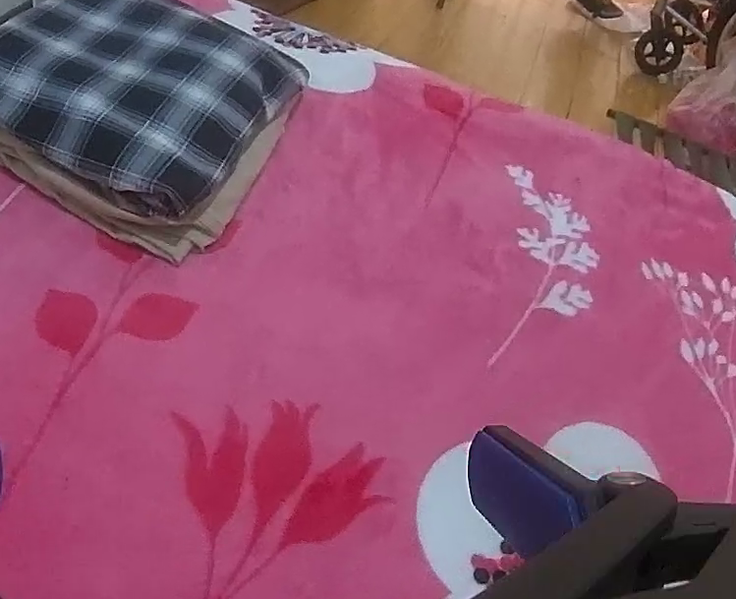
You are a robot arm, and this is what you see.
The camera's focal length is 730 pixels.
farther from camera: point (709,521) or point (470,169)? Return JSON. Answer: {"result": "point (470,169)"}
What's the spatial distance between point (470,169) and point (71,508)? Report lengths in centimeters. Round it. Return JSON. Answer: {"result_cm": 44}
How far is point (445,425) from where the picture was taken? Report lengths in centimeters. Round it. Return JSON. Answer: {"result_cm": 46}
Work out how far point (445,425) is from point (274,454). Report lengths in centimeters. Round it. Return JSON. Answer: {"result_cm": 11}
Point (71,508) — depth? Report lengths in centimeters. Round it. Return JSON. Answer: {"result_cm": 37}
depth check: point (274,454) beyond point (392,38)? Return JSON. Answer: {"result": false}
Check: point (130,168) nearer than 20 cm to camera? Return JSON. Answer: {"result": false}
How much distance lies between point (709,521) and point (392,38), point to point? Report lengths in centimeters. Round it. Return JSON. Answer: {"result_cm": 183}
